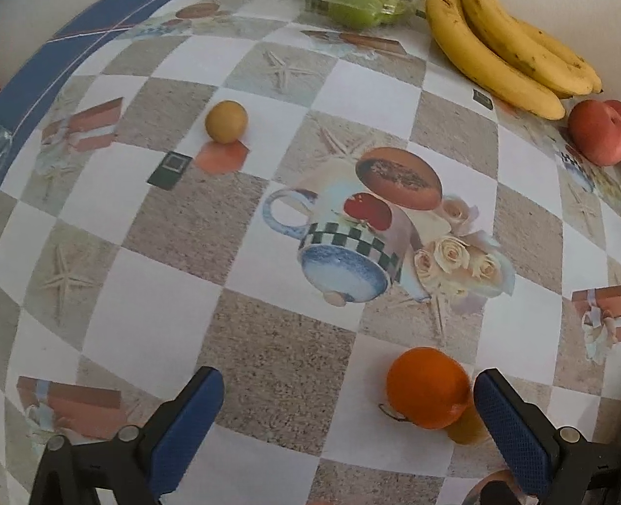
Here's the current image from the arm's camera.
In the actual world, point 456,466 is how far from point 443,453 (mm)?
About 12 mm
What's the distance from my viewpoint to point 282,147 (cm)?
About 16.5 cm
